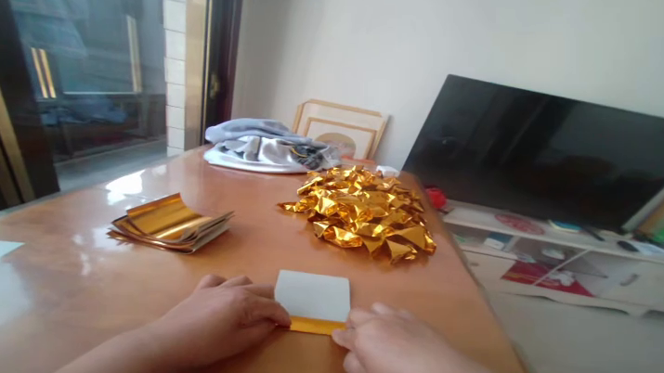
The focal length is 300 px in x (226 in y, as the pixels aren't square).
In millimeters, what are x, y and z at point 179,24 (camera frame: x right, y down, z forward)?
(-622, -872, 1270)

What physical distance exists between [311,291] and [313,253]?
130 millimetres

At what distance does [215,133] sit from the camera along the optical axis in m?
1.05

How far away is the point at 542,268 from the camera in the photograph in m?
1.74

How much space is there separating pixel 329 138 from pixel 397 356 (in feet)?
5.03

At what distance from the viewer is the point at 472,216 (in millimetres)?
1545

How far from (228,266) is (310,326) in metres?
0.18

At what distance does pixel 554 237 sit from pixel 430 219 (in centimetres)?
118.0

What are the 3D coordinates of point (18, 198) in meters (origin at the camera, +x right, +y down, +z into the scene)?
(-0.765, 0.042, 0.717)

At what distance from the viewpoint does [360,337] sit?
258 mm

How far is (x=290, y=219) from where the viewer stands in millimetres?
649

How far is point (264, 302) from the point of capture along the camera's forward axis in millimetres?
300

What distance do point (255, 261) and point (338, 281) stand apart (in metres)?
0.14

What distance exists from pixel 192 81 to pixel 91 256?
124.1cm

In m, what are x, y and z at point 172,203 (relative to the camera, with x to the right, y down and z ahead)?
(-0.295, 0.043, 0.542)

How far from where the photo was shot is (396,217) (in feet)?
2.06

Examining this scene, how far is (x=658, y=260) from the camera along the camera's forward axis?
1.54 meters

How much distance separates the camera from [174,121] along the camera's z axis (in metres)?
1.53
